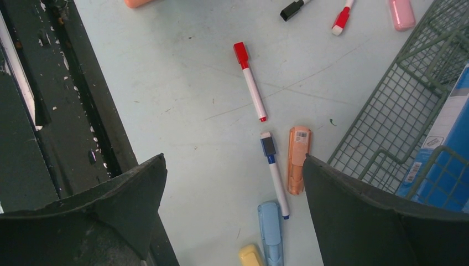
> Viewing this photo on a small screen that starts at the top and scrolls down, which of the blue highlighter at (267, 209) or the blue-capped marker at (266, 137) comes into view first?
the blue-capped marker
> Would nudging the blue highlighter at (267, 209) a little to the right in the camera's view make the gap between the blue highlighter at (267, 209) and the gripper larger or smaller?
larger
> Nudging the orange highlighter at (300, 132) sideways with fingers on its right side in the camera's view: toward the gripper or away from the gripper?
toward the gripper
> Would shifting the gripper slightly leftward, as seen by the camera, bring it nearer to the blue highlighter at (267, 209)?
no
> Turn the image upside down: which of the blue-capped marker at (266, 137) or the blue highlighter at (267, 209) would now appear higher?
the blue highlighter
